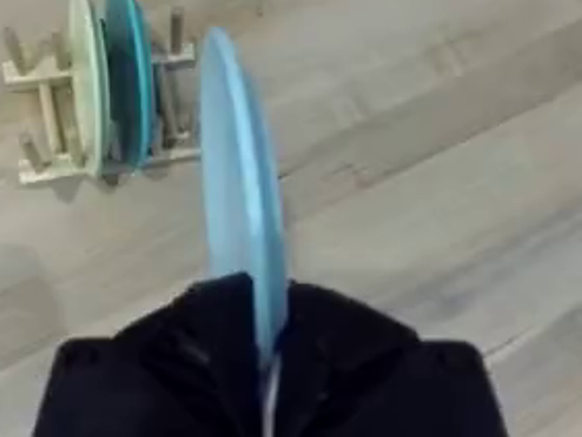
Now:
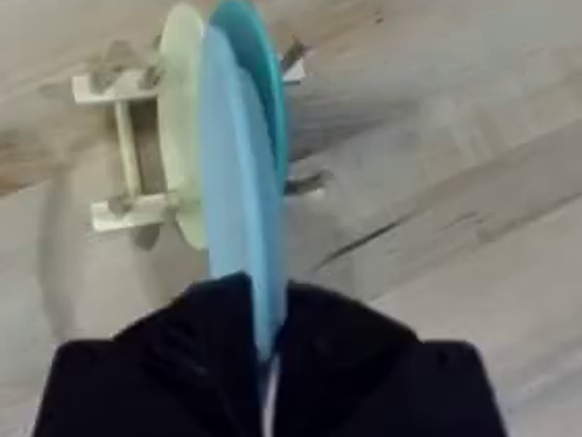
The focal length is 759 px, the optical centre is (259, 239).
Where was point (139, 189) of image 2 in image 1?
[60, 149]
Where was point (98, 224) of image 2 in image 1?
[23, 178]
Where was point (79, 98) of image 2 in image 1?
[8, 79]
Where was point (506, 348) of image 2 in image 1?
[390, 279]
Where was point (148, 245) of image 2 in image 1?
[69, 195]
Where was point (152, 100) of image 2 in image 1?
[68, 79]
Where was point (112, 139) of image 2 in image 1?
[37, 112]
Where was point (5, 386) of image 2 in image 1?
out of view
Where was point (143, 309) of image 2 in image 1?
[66, 251]
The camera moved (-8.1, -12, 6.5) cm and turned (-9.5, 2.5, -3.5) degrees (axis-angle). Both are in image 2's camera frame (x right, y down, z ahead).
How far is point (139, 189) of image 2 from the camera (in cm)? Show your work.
Same point in image 1: (60, 149)
Lens distortion: small
Without the rotation = (60, 149) rotated by (9.5, -2.5, 3.5) degrees = (26, 2)
Shift in y = 2 - 189 = -187 px
Pixels from centre = 2 - 239 = -237 px
Depth = (focal length * move down - pixels from centre * move ahead) / shift = (759 * (-12) - (-237) * 6.5) / (-187) = (-9108 - (-1540.5)) / (-187) = -7567.5 / (-187) = 40.5 cm
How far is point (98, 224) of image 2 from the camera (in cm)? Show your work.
Same point in image 1: (23, 178)
Lens distortion: small
Without the rotation = (23, 178) rotated by (9.5, -2.5, 3.5) degrees = (-13, 30)
Shift in y = 30 - 224 = -194 px
Pixels from centre = 30 - 239 = -209 px
Depth = (focal length * move down - pixels from centre * move ahead) / shift = (759 * (-12) - (-209) * 6.5) / (-194) = (-9108 - (-1358.5)) / (-194) = -7749.5 / (-194) = 39.9 cm
